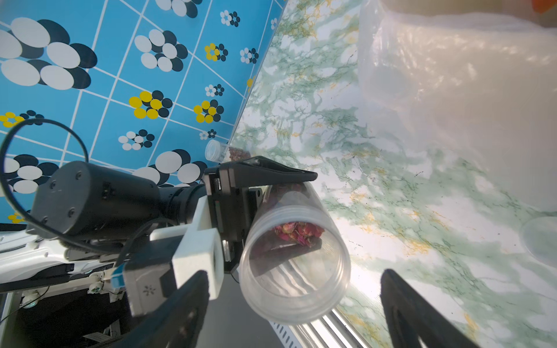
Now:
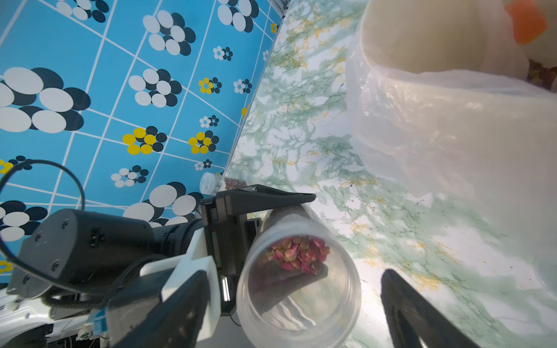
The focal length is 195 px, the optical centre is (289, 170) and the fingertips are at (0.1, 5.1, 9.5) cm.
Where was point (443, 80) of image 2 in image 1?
[455, 22]
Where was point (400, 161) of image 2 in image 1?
[403, 116]
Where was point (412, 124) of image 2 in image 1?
[419, 70]
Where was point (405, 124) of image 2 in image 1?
[413, 70]
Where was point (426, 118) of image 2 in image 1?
[433, 61]
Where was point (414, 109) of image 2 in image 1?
[422, 52]
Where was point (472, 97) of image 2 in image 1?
[480, 36]
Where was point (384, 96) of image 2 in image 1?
[395, 42]
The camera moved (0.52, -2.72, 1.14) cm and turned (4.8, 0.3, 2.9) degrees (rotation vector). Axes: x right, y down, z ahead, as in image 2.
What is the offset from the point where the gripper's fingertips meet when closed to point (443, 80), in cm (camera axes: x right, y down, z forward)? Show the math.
In image 1: (455, 22)
Lens distortion: small, but non-square pixels can throw off triangulation
Depth ~ 9.9 cm
Right of the camera ~ 7.9 cm
Down from the camera ~ -4.3 cm
Offset = (right, down, depth) - fingertips = (7.9, -4.3, 9.9) - (0.1, 5.1, 9.5) = (7.8, -9.4, 0.4) cm
Between the fingers? no
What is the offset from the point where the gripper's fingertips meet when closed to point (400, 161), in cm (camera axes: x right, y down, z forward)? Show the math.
In image 1: (403, 116)
Lens distortion: small, but non-square pixels can throw off triangulation
Depth ~ 14.9 cm
Right of the camera = (x - centre x) * depth / focal length = (400 - 289) * 14.9 / 195 = 8.5 cm
Down from the camera = (y - centre y) * depth / focal length = (161 - 170) * 14.9 / 195 = -0.7 cm
Offset = (right, down, depth) - fingertips = (8.5, -0.7, 14.9) - (0.1, 5.1, 9.5) = (8.4, -5.8, 5.4) cm
Between the fingers? no
